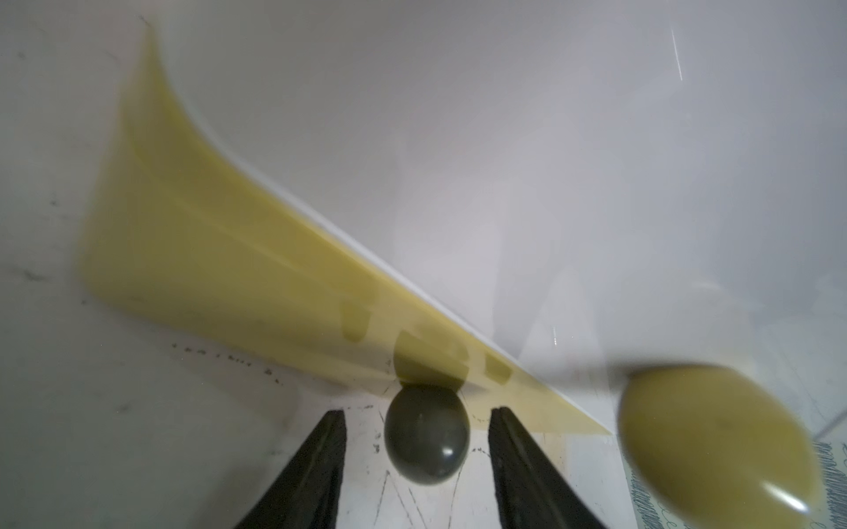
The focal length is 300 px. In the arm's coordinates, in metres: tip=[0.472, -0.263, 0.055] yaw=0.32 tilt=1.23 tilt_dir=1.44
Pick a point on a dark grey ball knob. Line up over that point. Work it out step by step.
Dark grey ball knob: pixel (429, 435)
Where the gripper would land: (418, 425)
Offset right in the image ≈ -0.004 m
Offset up in the image ≈ -0.003 m
Image right, in the arm's axes = (cos(yaw), sin(yaw)) = (cos(0.32), sin(0.32)) = (0.949, 0.315)
Image up, in the arm's axes = (-sin(yaw), cos(yaw)) = (-0.315, 0.949)
Move = offset right × image right + offset up × image up = -0.004 × (0.949, 0.315) + (-0.003) × (-0.315, 0.949) = (-0.003, -0.004) m
Goal = tip + move = (0.472, -0.263) + (-0.003, -0.004) = (0.469, -0.267) m
Length of the move = √((-0.003)² + (-0.004)²) = 0.005 m
Lined up before the move (within 0.02 m)? 0.005 < 0.02, so yes
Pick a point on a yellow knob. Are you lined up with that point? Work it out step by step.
Yellow knob: pixel (715, 435)
Where the gripper would land: (418, 425)
Offset right in the image ≈ -0.008 m (measured parallel to the ground, though from here the point appears right of the landing spot)
Offset up in the image ≈ -0.005 m
Image right, in the arm's axes = (cos(yaw), sin(yaw)) = (cos(0.32), sin(0.32)) = (0.949, 0.315)
Image up, in the arm's axes = (-sin(yaw), cos(yaw)) = (-0.315, 0.949)
Move = offset right × image right + offset up × image up = -0.008 × (0.949, 0.315) + (-0.005) × (-0.315, 0.949) = (-0.006, -0.007) m
Goal = tip + move = (0.472, -0.263) + (-0.006, -0.007) = (0.466, -0.270) m
Length of the move = √((-0.006)² + (-0.007)²) = 0.009 m
Lined up (within 0.02 m)? 0.009 < 0.02, so yes
